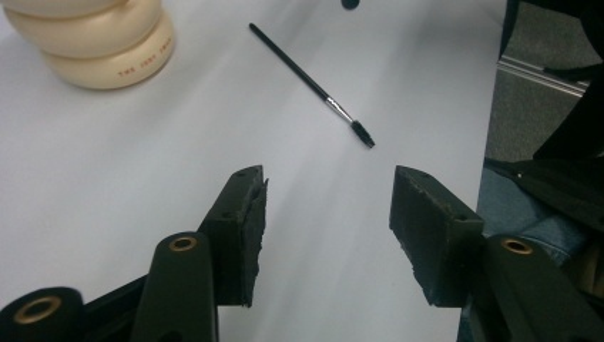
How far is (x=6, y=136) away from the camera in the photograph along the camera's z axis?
0.230m

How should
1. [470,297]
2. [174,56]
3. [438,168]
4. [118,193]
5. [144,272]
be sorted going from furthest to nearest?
[174,56] > [438,168] > [118,193] > [144,272] > [470,297]

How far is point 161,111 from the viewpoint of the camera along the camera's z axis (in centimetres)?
24.8

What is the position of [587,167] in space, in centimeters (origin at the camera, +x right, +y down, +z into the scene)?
(34.3, -0.5, 36.9)

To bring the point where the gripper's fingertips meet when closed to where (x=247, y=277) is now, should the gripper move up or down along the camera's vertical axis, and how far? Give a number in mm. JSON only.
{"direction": "down", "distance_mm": 19}

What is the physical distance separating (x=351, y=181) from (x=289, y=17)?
18.4 centimetres

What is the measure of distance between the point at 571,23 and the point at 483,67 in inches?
61.91

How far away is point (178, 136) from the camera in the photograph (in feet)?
0.785

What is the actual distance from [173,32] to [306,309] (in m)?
0.247

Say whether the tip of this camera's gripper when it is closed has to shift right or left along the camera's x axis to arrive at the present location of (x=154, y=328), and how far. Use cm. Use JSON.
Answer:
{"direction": "left", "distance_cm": 3.2}

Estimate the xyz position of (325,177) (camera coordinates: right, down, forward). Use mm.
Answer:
(17, 5, 232)

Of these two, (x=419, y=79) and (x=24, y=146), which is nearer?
(x=24, y=146)

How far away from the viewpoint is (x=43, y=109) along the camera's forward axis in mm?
242

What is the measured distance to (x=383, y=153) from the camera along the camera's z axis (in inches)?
9.64

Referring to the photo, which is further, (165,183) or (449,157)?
(449,157)

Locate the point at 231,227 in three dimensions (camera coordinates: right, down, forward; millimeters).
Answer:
(-17, 13, 72)

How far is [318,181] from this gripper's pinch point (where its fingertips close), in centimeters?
11.7

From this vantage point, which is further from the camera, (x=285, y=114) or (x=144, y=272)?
(x=285, y=114)

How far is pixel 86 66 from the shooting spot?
227 millimetres

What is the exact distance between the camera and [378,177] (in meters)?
0.235

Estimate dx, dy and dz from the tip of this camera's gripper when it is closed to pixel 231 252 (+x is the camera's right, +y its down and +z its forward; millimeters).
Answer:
(-26, 12, -40)

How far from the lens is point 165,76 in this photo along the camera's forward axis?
10.41 inches

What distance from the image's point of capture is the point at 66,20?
0.196 meters

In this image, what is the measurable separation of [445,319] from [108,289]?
0.210 meters

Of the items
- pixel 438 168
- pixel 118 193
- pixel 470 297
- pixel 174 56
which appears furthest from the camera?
pixel 174 56

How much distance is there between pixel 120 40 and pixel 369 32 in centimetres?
21.9

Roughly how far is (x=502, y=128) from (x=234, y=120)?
1137 mm
